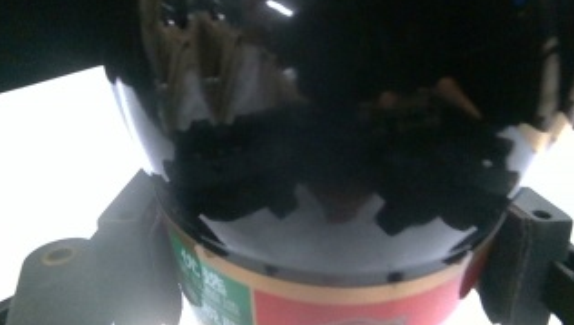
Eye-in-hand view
Relative to the camera, is the spot at (37, 126) farther off than the red-and-green label at (320, 322)? Return a boolean. true
which one closer to camera, the spot at (77, 182) or the spot at (282, 177)? Reply in plain English. Going with the spot at (282, 177).
Distance of the spot at (237, 324) from the lens? Reply in plain English. Roughly 6.9 cm.
If I'm looking through this camera, how far away is the spot at (197, 269)? Reply in plain English. Depth: 6.7 cm.
Which one's further back, the spot at (449, 140) or the spot at (151, 207)? Reply in plain English. The spot at (151, 207), I'd say.
